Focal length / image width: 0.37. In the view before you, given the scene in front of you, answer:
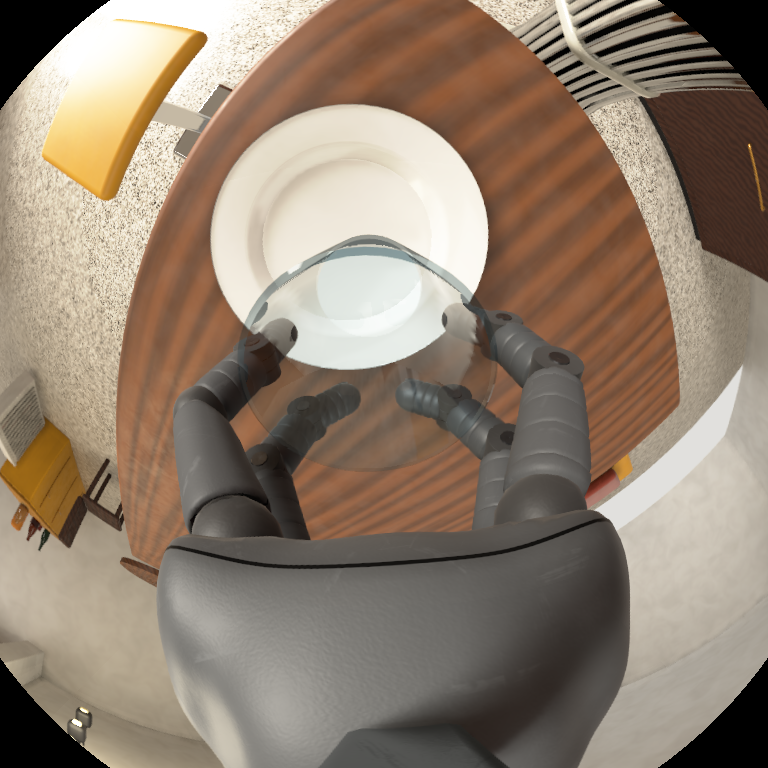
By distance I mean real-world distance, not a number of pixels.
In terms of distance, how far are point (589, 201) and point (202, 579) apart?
1.336 feet

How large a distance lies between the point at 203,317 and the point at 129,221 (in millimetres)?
1224

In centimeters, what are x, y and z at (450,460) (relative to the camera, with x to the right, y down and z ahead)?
(11.2, 12.9, 45.8)

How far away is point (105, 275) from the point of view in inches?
34.23

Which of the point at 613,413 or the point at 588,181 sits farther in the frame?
the point at 613,413

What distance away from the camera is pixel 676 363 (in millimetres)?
365

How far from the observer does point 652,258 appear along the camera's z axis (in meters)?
0.252

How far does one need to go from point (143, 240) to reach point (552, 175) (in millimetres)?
1456

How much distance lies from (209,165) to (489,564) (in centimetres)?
35.2

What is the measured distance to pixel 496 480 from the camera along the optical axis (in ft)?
0.283

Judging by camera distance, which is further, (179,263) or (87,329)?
(87,329)

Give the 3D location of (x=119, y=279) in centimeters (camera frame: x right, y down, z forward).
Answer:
(-130.6, -51.6, 90.1)

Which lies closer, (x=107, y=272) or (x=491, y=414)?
(x=491, y=414)

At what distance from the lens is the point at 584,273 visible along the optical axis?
276mm

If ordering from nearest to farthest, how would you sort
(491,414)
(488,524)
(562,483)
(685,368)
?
(562,483) → (488,524) → (491,414) → (685,368)

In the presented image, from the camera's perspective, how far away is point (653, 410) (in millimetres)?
438

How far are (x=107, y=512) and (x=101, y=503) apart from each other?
1954mm

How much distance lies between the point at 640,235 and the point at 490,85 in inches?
10.78

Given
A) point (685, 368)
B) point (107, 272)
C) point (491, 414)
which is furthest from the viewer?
point (685, 368)

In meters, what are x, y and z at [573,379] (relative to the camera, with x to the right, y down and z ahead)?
(0.053, -0.001, 0.067)

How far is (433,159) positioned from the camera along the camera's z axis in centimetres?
19.8

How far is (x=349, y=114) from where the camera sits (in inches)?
6.64

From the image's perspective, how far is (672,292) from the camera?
1.042 meters
